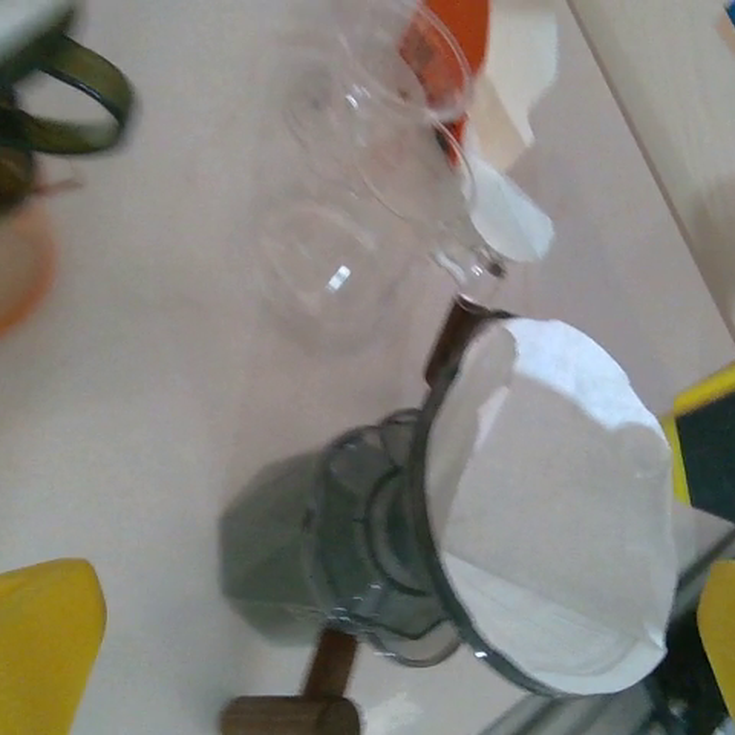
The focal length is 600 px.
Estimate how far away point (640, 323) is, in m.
0.567
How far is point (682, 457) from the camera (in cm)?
23.2
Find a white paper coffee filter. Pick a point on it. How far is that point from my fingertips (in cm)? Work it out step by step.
Where the fingertips would meet: pixel (402, 590), depth ≈ 9.4 cm
White paper coffee filter: pixel (550, 458), depth ≈ 17.8 cm
Forward = object depth - fingertip depth = 17.8 - 9.4 = 8.4 cm
Right of the fingertips ≈ 4.5 cm
Down from the fingertips ≈ -0.8 cm
Straight-line distance = sqrt(forward^2 + right^2 + down^2) = sqrt(8.4^2 + 4.5^2 + (-0.8)^2) = 9.6 cm
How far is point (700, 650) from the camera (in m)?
0.429
